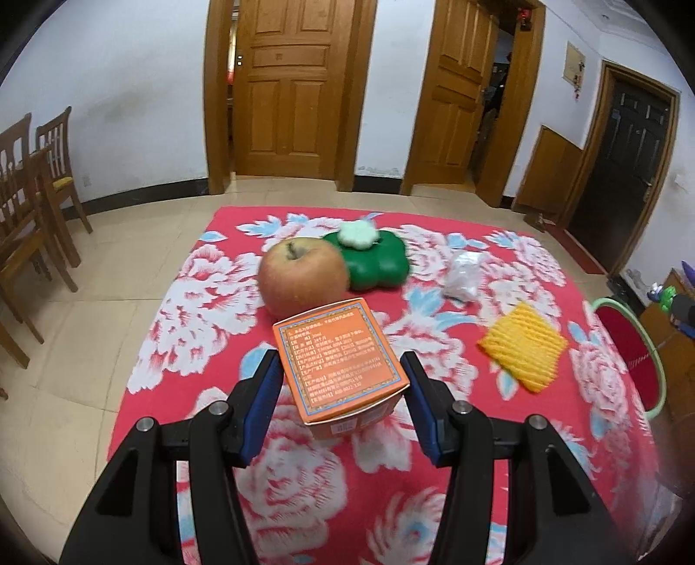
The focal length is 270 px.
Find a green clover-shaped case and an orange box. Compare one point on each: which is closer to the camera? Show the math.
Green clover-shaped case: at (376, 259), depth: about 24.9 cm
Orange box: at (341, 361), depth: about 10.3 cm
Depths: 10.3 < 24.9
Answer: orange box
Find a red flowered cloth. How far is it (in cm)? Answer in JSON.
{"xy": [304, 478], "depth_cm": 12.7}
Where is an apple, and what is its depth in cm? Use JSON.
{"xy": [302, 276], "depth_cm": 17.7}
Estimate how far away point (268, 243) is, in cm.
29.5
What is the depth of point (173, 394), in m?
0.150
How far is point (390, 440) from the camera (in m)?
0.151
